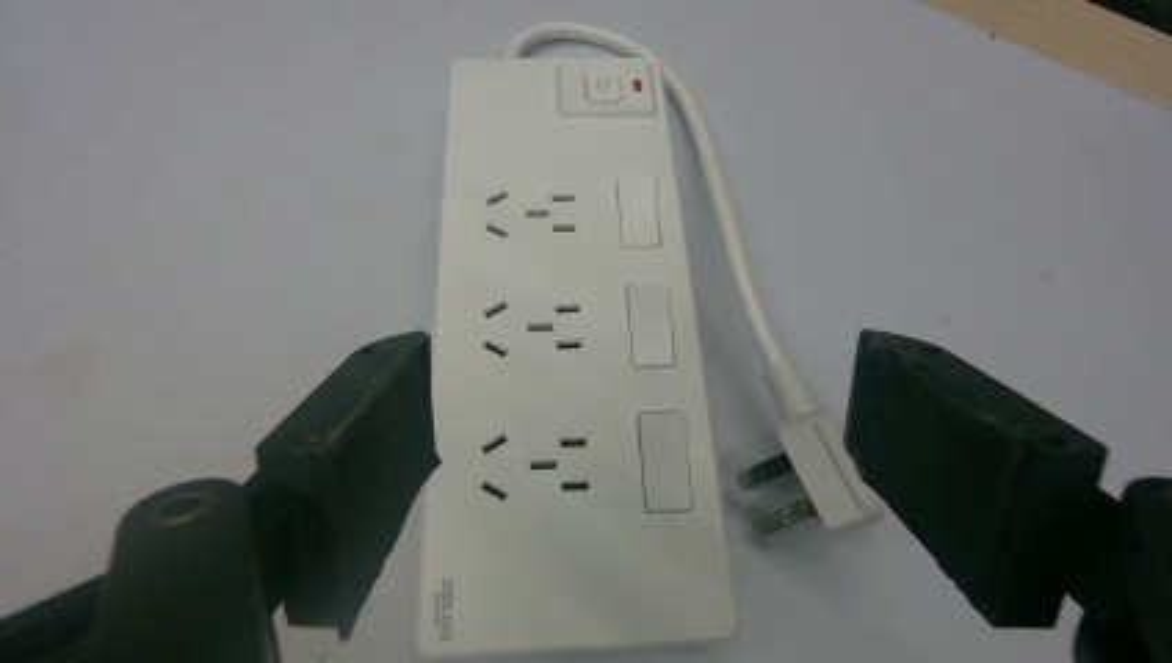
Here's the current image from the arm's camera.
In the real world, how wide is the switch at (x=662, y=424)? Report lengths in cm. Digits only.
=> 1.3
